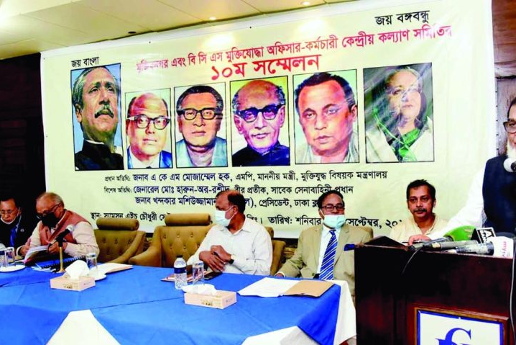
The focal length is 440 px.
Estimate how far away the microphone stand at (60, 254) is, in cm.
286.7
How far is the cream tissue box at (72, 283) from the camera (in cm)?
248.4
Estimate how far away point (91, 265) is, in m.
2.756
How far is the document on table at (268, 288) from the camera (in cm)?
234.2
